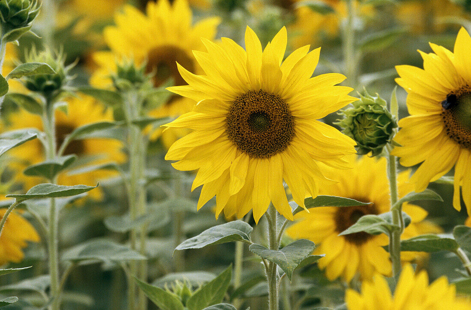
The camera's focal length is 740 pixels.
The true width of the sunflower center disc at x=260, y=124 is 6.0 cm.
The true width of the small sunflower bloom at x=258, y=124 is 17.3 cm.
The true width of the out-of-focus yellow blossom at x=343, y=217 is 13.7 cm.
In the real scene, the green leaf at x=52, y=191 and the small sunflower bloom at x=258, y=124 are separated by 19.8 cm, point to point.
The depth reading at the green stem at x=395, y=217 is 69.2 cm.
